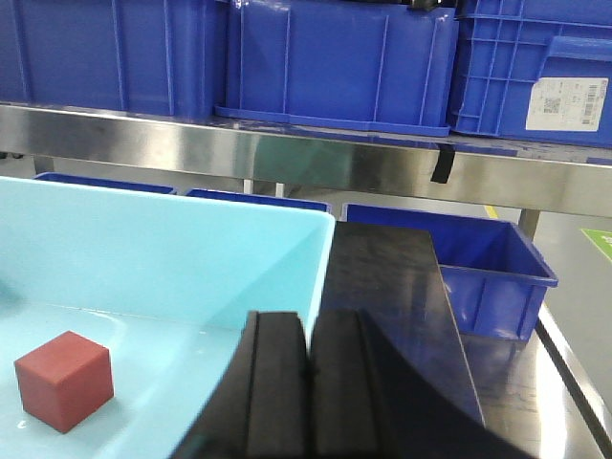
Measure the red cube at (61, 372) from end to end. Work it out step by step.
Physical size ≈ 4.7 cm
Endpoints: (45, 344), (88, 416)
Apparent size = √((88 - 45)² + (416 - 344)²) = 84 px
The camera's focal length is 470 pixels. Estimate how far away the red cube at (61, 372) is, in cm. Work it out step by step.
Depth = focal length · physical size / apparent size = 470 · 4.7 / 84 = 26.3 cm
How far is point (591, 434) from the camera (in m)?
0.824
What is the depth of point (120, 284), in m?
0.350
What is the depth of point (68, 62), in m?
0.613
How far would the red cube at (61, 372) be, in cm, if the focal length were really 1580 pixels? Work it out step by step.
Depth = focal length · physical size / apparent size = 1580 · 4.7 / 84 = 88.4 cm
